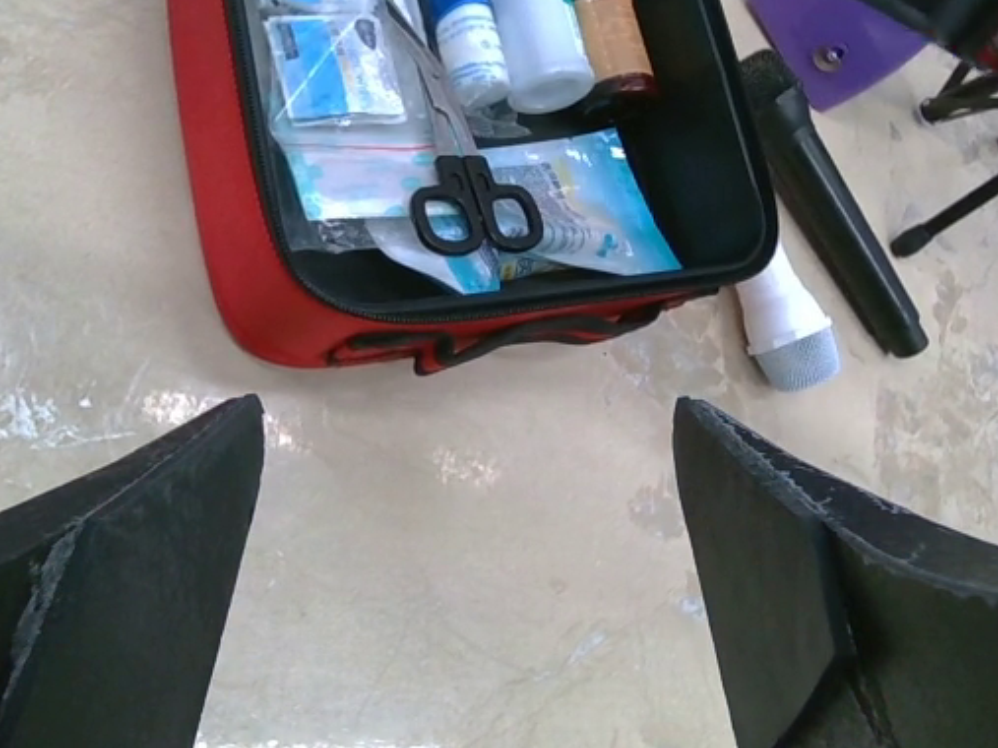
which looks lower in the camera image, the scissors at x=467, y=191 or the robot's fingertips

the robot's fingertips

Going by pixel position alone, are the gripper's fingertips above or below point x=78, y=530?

above

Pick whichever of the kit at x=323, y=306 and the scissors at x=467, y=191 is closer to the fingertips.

kit

